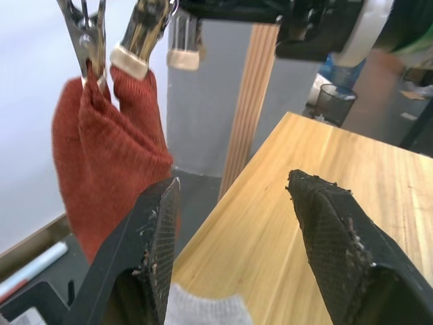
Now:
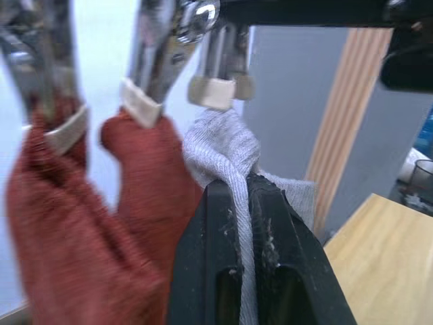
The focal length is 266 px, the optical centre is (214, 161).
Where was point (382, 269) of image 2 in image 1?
[294, 161]
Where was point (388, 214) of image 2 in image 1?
[298, 125]
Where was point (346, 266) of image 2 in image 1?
[271, 163]
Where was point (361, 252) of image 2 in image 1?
[281, 153]
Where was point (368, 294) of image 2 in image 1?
[286, 177]
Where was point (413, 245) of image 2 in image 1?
[314, 143]
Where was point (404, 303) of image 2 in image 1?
hidden
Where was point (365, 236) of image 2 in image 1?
[283, 142]
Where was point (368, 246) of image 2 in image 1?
[285, 148]
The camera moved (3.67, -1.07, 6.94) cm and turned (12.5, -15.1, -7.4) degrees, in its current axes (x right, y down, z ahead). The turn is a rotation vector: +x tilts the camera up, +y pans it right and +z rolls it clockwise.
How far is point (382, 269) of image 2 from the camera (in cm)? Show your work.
Same point in image 1: (294, 161)
Lens distortion: too large to triangulate
Estimated depth ~ 28.2 cm
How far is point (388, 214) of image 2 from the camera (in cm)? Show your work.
Same point in image 1: (298, 125)
Lens distortion: too large to triangulate
Estimated depth ~ 37.5 cm
